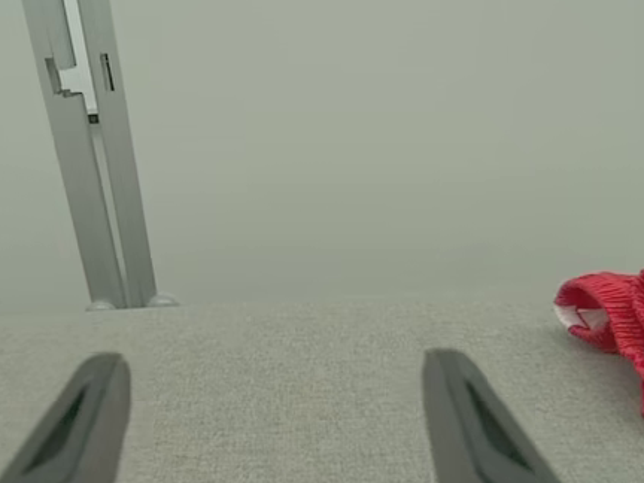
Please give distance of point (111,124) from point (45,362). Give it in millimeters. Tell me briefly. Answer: Measured point to point, point (111,124) and point (45,362) are 384 millimetres apart.
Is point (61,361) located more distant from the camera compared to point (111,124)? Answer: No.
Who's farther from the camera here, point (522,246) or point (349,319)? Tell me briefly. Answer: Given point (522,246) and point (349,319), the farther one from the lens is point (522,246).
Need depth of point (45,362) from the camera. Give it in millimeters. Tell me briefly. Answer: Point (45,362) lies at roughly 412 millimetres from the camera.
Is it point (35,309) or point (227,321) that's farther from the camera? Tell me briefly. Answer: Between point (35,309) and point (227,321), the more distant from the lens is point (35,309).
